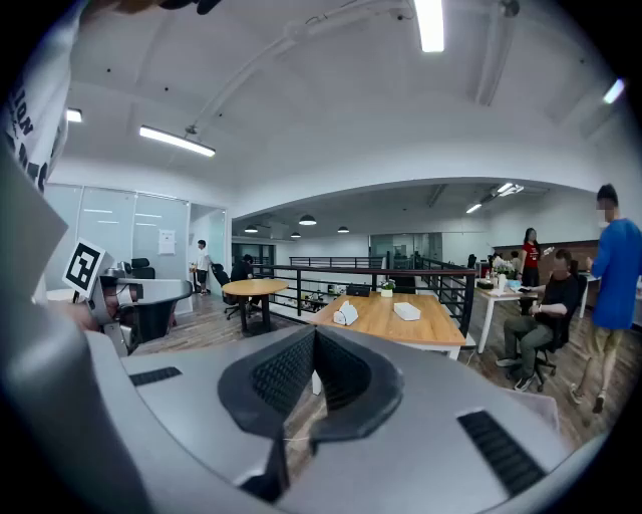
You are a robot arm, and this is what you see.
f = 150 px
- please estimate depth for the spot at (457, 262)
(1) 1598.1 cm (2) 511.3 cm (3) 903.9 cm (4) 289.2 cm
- (2)
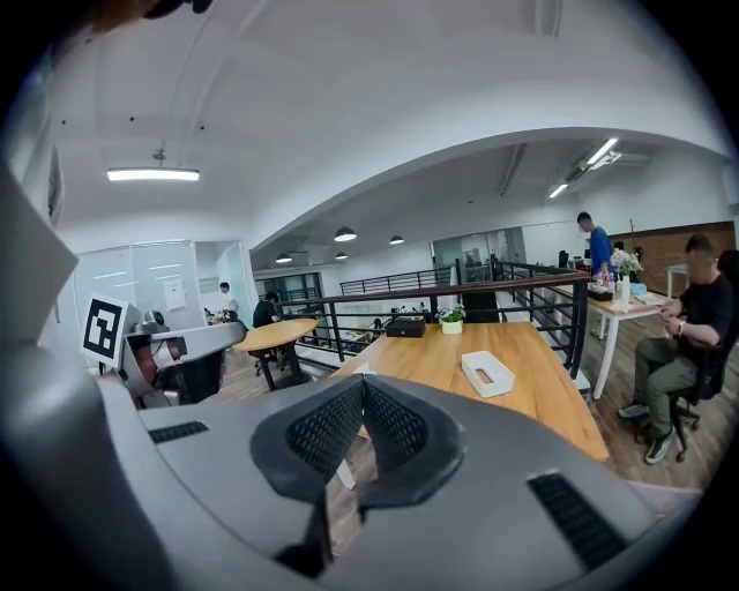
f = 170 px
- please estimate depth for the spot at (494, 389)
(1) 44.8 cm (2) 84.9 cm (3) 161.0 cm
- (1)
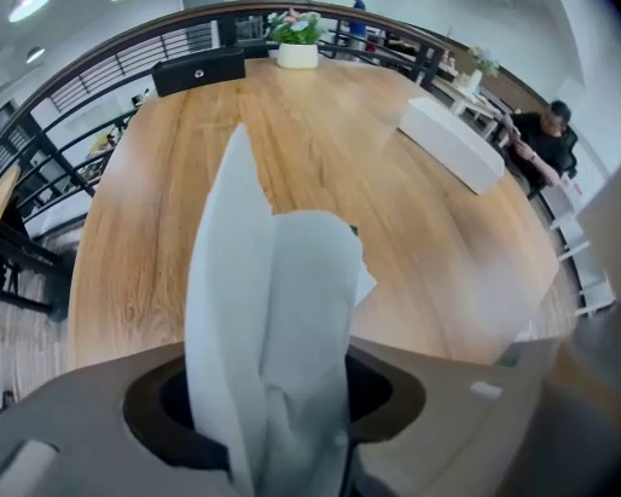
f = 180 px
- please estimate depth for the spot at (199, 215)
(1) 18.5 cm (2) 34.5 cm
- (1)
